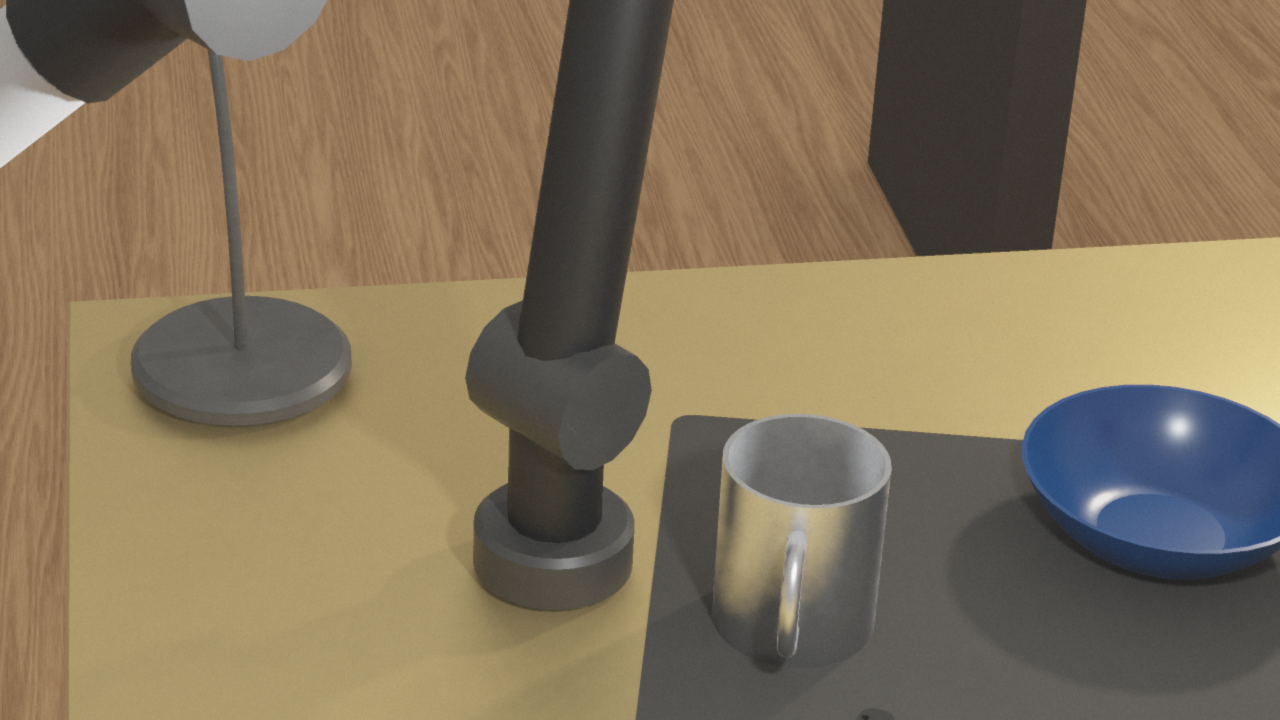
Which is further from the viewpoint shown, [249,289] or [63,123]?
[63,123]

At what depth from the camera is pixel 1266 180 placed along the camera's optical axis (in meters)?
3.451

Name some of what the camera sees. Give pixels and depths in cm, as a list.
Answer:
- mug [800,554]: 135.2 cm

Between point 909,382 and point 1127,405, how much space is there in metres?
0.148

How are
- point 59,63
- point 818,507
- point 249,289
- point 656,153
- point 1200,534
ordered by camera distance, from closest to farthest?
point 59,63
point 818,507
point 1200,534
point 249,289
point 656,153

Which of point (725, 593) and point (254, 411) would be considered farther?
point (254, 411)

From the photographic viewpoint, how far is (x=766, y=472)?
1447mm

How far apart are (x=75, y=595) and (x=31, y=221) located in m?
1.858

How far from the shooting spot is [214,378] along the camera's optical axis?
1.599 metres

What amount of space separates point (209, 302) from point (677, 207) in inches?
66.41

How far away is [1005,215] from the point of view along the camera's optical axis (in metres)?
2.921

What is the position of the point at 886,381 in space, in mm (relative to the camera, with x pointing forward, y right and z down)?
(1661, 153, 13)

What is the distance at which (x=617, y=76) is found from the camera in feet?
4.329

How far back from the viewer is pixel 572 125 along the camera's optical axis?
4.381ft

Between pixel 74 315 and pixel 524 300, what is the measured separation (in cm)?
42.0

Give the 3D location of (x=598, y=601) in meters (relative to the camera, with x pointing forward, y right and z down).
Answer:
(1.450, -0.022, 0.131)

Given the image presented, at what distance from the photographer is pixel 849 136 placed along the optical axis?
11.508ft

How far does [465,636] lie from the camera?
142.6 centimetres
